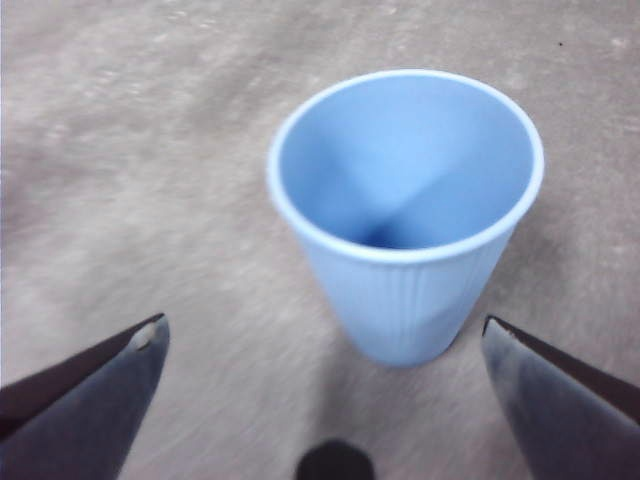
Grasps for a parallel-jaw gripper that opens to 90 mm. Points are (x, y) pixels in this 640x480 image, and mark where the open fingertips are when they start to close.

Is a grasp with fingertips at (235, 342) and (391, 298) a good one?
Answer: No

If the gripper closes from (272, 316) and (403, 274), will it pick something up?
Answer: No

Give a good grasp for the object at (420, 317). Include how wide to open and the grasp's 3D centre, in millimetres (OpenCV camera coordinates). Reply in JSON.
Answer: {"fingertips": [[275, 233], [534, 212]], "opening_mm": 90, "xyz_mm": [25, -5, 158]}

